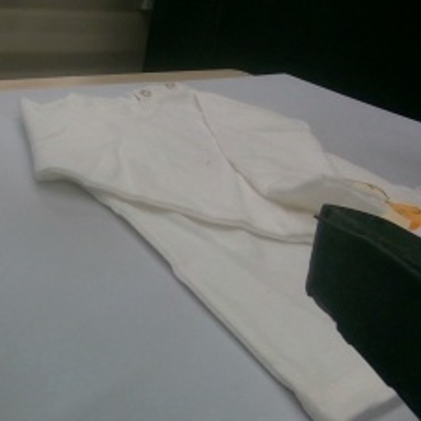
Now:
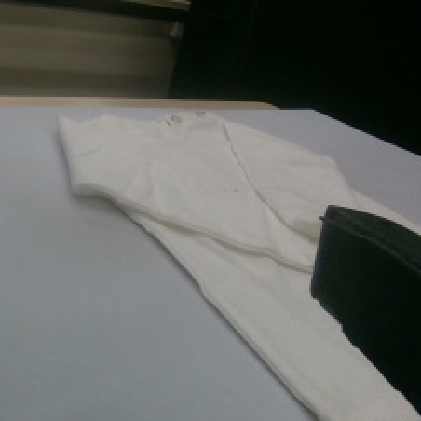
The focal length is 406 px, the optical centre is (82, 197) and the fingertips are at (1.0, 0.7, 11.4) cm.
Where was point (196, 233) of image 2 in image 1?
[166, 211]
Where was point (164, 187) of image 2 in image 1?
[133, 165]
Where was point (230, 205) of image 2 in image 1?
[202, 179]
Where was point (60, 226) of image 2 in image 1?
[24, 215]
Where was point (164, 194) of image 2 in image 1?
[133, 173]
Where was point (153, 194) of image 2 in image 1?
[121, 174]
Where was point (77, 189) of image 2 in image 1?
[40, 174]
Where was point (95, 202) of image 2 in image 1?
[60, 186]
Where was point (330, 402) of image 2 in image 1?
[307, 378]
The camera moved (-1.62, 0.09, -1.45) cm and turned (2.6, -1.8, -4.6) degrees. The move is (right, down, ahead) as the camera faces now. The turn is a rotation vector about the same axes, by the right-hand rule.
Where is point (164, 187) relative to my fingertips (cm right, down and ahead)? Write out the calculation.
Match in image 1: (133, 165)
Lens distortion: small
Corrected for the turn = (133, 165) rotated by (-2.6, 1.8, 4.6) degrees = (148, 188)
Disparity in x = 148 − 164 = -16 px
Pixels from centre = 148 − 82 = 66 px
Depth = (focal length × move right − pixels from centre × move ahead) ÷ disparity = (406 × (-1.62) − 66 × (-1.45)) ÷ (-16) = (-657.72 − (-95.7)) ÷ (-16) = -562.02 ÷ (-16) = 35.1 cm
Right of the camera = (x − centre x) × depth ÷ focal length = (164 − 82) × 35.1 ÷ 406 = 7.1 cm
Down from the camera = (y − centre y) × depth ÷ focal length = (187 − 197) × 35.1 ÷ 406 = -0.9 cm
From the fingertips = (right, down, depth) − fingertips = (7.1, -0.9, 35.1) − (1.0, 0.7, 11.4) = (6.1, -1.6, 23.7) cm
Between the fingers? no
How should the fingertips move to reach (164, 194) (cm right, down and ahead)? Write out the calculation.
Match in image 1: (133, 173)
Lens distortion: small
Corrected for the turn = (133, 173) rotated by (-2.6, 1.8, 4.6) degrees = (147, 196)
Disparity in x = 147 − 164 = -17 px
Pixels from centre = 147 − 82 = 65 px
Depth = (focal length × move right − pixels from centre × move ahead) ÷ disparity = (406 × (-1.62) − 65 × (-1.45)) ÷ (-17) = (-657.72 − (-94.25)) ÷ (-17) = -563.47 ÷ (-17) = 33.1 cm
Right of the camera = (x − centre x) × depth ÷ focal length = (164 − 82) × 33.1 ÷ 406 = 6.7 cm
Down from the camera = (y − centre y) × depth ÷ focal length = (194 − 197) × 33.1 ÷ 406 = -0.2 cm
From the fingertips = (right, down, depth) − fingertips = (6.7, -0.2, 33.1) − (1.0, 0.7, 11.4) = (5.7, -0.9, 21.7) cm
Between the fingers? no
